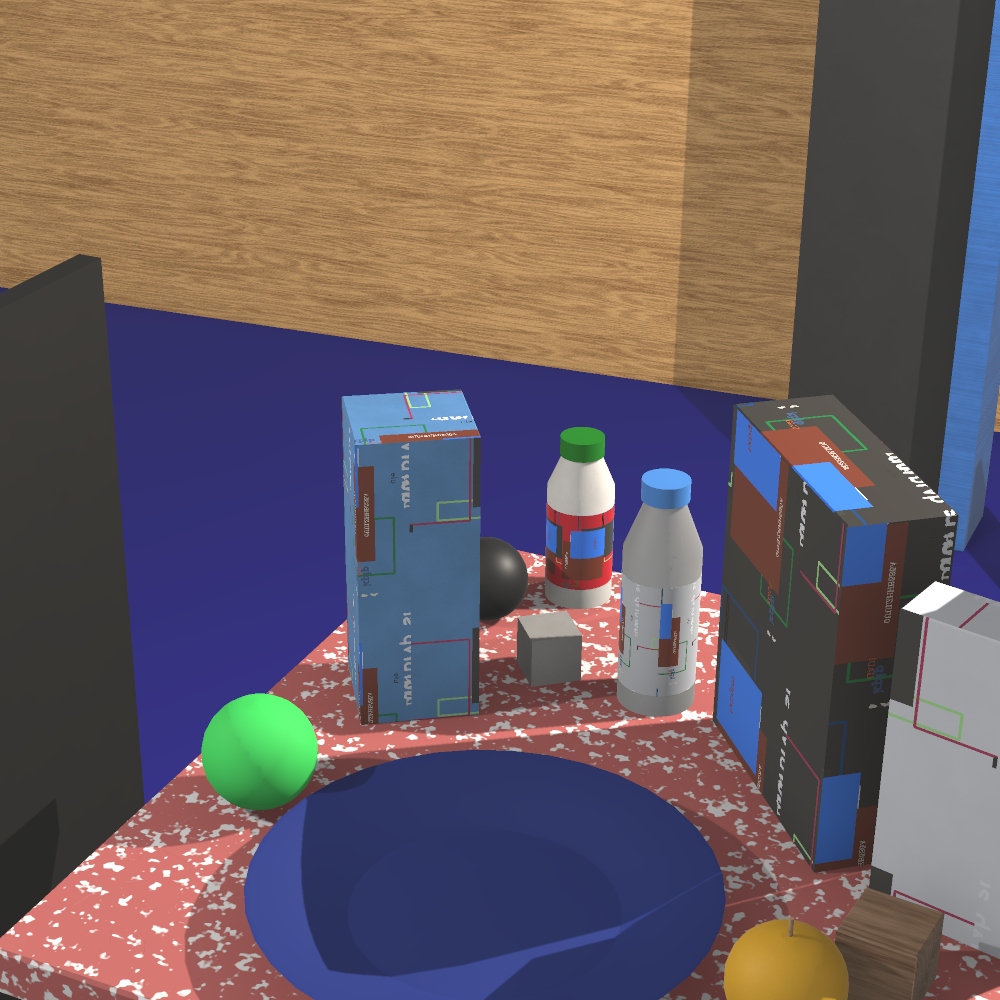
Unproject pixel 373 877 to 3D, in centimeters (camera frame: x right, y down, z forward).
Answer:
(-6.9, 20.7, 110.4)

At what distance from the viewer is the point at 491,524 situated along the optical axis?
3204mm

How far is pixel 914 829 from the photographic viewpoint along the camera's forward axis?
3.469 feet

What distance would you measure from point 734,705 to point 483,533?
1968 mm

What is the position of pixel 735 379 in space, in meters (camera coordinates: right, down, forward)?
(0.430, -0.220, 3.682)

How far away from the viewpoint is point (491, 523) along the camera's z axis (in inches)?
126.26

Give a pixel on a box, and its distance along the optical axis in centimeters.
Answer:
[818, 612], 107.2 centimeters

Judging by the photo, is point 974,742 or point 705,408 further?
point 705,408

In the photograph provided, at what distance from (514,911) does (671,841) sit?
99 mm

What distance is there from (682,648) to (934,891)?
245 mm

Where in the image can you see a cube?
(549, 648)

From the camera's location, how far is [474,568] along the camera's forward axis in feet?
3.989

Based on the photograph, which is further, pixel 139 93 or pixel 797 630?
pixel 139 93

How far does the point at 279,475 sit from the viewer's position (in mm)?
3359

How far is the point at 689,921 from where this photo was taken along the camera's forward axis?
3.449ft

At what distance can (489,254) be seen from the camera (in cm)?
374.8

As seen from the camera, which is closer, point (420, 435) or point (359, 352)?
point (420, 435)

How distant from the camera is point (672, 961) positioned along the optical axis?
1021 millimetres

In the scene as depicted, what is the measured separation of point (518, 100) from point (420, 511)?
251.7 cm
